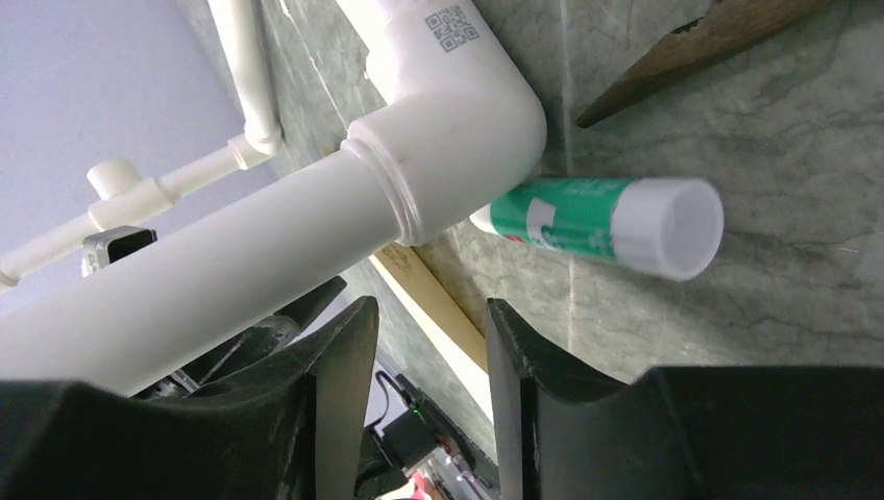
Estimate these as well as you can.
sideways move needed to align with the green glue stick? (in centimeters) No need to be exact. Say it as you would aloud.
right four centimetres
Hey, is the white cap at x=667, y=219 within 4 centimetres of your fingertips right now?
no
